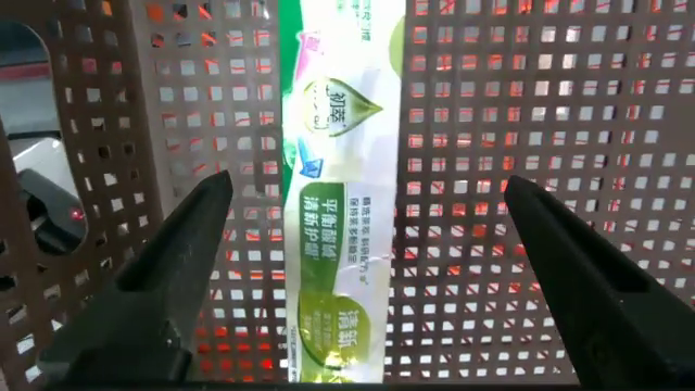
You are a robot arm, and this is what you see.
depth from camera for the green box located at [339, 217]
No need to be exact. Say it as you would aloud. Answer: one hundred thirteen millimetres
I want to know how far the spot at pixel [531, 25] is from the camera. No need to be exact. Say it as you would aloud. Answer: one hundred forty-nine millimetres
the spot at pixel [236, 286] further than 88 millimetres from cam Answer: yes
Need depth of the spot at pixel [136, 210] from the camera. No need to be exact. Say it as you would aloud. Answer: one hundred fifty-seven millimetres
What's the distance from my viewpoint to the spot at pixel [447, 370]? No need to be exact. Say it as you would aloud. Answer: two hundred millimetres
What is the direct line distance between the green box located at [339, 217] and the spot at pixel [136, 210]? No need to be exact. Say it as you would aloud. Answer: one hundred two millimetres
